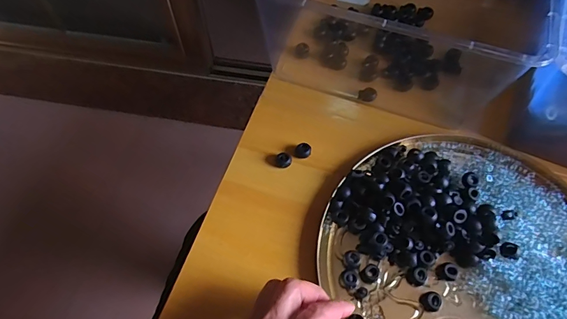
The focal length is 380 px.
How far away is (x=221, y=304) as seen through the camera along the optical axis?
36.4cm

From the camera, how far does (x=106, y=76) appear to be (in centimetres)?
115.0

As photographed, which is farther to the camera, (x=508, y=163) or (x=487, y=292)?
(x=508, y=163)

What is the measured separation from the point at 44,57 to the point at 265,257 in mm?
1130

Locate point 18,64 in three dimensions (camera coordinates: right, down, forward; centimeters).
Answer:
(-82.4, -29.6, 117.8)

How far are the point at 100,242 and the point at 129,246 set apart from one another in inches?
3.75

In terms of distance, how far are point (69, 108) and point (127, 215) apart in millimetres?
379

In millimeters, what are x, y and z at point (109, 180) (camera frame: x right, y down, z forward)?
(-534, 63, 1163)

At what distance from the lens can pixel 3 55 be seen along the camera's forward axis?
118.7 cm

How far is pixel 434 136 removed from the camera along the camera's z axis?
0.451m

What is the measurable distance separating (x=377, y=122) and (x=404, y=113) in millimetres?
37

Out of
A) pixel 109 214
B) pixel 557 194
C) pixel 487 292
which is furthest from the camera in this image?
pixel 109 214

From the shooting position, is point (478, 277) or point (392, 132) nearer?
point (478, 277)

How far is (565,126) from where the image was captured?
15.08 inches

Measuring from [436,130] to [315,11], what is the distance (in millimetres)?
241

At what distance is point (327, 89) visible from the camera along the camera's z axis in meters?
0.491

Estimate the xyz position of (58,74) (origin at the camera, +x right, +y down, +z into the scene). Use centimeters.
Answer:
(-67.9, -25.5, 114.6)

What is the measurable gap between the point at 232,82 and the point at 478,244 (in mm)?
937

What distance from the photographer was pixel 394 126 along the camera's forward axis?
468 millimetres

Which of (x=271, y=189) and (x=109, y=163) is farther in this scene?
(x=109, y=163)

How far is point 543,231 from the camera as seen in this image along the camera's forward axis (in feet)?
1.266

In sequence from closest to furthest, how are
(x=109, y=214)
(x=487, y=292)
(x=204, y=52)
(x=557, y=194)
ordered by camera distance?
(x=487, y=292) < (x=557, y=194) < (x=204, y=52) < (x=109, y=214)

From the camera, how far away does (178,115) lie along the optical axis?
3.958 ft
